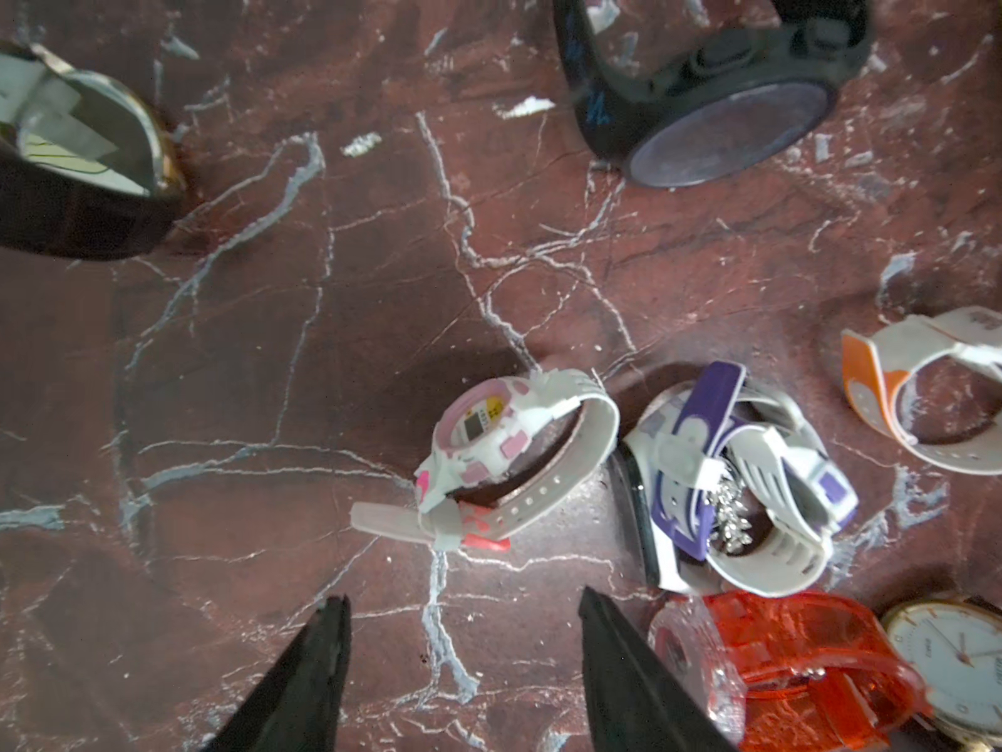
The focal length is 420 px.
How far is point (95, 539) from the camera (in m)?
0.148
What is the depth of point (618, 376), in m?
0.136
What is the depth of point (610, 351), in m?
0.135
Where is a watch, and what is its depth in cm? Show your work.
Location: (873, 369)
Edge pixels: (954, 310), (954, 470)
Apparent size = 470 - 310 = 160 px
Actual size ~ 4.8 cm
Depth = focal length * actual size / apparent size = 420 * 4.8 / 160 = 12.6 cm
